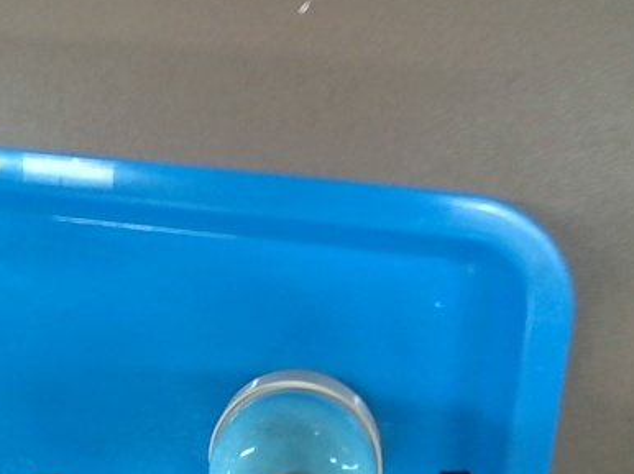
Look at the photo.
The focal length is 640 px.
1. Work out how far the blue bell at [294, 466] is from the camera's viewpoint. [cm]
20.5
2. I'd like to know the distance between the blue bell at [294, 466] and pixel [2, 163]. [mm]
140
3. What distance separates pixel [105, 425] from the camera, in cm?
24.8
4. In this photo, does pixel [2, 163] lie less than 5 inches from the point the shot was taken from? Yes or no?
No.
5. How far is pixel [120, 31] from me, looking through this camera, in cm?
23.7
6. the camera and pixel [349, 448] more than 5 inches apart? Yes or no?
Yes.
